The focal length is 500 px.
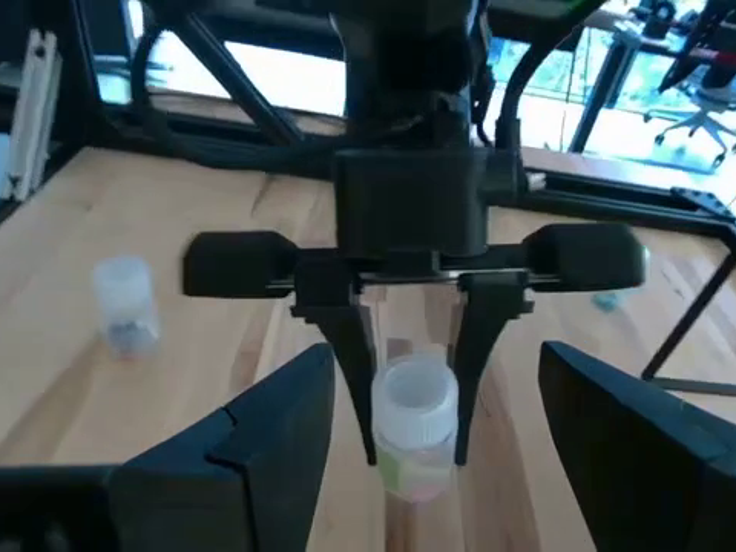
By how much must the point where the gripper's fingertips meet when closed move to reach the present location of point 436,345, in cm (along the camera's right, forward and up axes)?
(3.4, 26.4, -3.4)

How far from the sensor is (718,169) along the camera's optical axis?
2916 mm

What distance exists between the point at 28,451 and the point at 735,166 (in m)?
3.756

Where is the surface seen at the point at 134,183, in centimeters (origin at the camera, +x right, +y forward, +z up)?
(-21.8, 47.8, 8.7)

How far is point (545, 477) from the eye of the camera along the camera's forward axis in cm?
30.0

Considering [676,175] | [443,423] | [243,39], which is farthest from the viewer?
[243,39]

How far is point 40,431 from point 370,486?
0.605 feet

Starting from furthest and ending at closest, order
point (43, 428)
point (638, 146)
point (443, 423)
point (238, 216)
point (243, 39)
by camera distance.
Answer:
point (638, 146), point (243, 39), point (238, 216), point (43, 428), point (443, 423)

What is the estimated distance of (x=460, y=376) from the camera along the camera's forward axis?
198 millimetres

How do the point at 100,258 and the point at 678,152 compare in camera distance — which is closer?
the point at 100,258

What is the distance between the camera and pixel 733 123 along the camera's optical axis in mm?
3125

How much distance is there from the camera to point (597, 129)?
304.3cm

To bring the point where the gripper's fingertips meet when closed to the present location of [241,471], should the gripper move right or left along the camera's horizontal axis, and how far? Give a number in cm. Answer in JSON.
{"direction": "left", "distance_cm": 3.2}

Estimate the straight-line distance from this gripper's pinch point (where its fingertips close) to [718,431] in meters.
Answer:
0.054

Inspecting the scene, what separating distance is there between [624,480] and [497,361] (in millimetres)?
304

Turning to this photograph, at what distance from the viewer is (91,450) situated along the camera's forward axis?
0.912ft

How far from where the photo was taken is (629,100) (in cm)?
319.7

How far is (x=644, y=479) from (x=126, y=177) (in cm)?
51.1

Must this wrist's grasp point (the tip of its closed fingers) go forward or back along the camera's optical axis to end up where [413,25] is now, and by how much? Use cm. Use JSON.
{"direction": "forward", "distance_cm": 5.5}

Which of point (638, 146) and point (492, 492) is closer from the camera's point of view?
point (492, 492)

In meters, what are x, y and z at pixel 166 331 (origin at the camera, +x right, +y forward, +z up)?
(-0.137, 0.349, -0.038)

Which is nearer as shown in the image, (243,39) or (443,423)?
(443,423)

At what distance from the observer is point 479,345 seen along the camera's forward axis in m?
0.202

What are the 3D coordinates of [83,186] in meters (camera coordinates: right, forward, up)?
(-0.255, 0.462, 0.081)

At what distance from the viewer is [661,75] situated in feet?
10.053

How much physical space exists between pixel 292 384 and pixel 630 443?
0.053 meters

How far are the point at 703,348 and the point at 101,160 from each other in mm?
582
